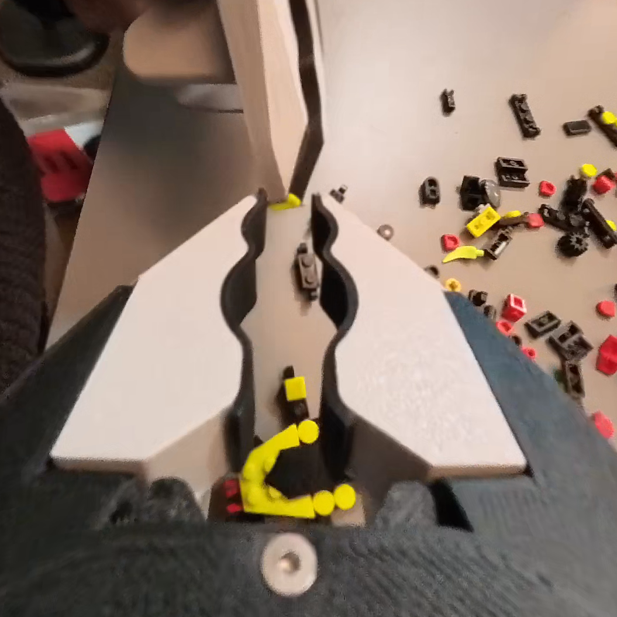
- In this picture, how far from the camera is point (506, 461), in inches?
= 2.7
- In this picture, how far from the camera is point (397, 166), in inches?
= 9.7
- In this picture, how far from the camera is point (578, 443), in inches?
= 2.8
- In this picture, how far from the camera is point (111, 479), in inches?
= 2.6
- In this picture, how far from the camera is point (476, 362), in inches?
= 3.2
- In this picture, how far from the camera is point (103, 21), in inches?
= 6.6
